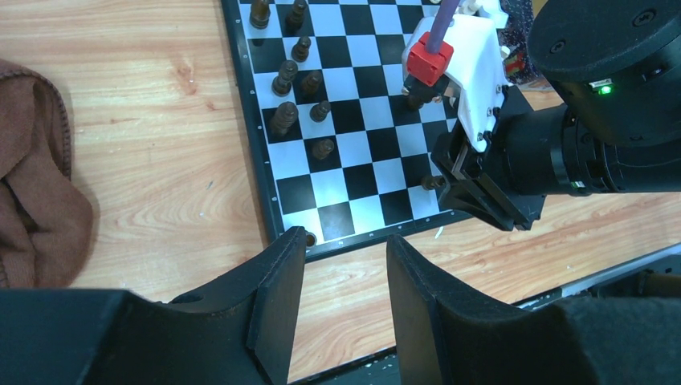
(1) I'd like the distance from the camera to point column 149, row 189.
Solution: Around 28.2 cm
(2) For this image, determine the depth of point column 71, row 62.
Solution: Around 26.8 cm
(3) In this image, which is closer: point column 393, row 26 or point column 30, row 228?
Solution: Point column 30, row 228
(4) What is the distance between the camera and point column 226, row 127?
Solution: Around 30.7 cm
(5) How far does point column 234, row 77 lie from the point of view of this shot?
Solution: Around 31.2 cm
